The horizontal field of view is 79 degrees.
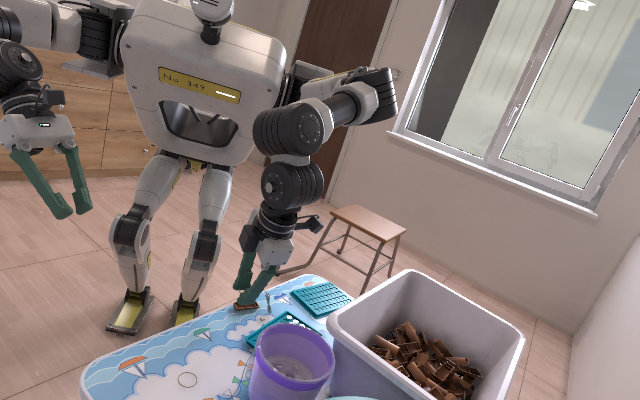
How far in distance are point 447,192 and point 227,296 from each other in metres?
1.816

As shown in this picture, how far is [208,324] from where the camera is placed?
2.298ft

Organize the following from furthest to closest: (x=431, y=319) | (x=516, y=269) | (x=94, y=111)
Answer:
(x=516, y=269) > (x=94, y=111) > (x=431, y=319)

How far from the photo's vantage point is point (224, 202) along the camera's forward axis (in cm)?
132.1

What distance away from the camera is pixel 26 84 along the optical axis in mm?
632

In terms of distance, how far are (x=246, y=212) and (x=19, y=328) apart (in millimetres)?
1556

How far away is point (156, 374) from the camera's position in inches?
22.45

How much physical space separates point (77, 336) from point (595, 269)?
2.740 m

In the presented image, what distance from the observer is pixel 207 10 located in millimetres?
903

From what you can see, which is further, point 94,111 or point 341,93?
point 94,111

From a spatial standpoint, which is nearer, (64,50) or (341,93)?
(341,93)

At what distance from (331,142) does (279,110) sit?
9.450 feet

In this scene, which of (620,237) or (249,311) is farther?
(620,237)

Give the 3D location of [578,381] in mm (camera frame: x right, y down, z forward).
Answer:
(1210, 850, 1830)

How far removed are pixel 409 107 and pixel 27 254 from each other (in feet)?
8.492

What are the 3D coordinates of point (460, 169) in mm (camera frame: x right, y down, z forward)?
(1011, -219, 2813)

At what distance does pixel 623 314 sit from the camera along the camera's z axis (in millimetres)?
1711

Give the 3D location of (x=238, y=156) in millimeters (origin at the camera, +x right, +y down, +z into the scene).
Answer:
(-278, -148, 1332)

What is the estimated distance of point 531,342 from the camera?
7.489 feet

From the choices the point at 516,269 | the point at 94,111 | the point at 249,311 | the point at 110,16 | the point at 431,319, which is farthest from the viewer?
the point at 516,269

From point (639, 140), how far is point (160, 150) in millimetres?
2542

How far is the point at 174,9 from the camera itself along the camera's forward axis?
0.992m

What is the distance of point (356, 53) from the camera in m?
3.205
